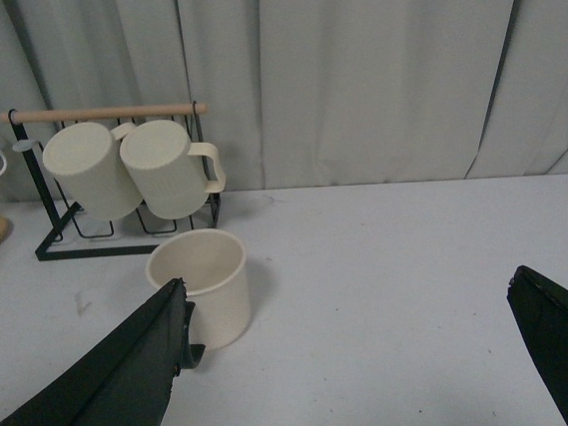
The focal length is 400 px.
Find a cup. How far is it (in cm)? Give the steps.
Pixel: (204, 256)
Edge pixels: (177, 235), (242, 330)
Size in pixels = sqrt((242 - 177)^2 + (330 - 235)^2) = 115 px
Physical size: about 11.8 cm
Depth = focal length * physical size / size in pixels = 400 * 11.8 / 115 = 41.0 cm
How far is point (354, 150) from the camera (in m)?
0.621
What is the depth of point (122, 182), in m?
0.460
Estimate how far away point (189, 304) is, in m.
0.343
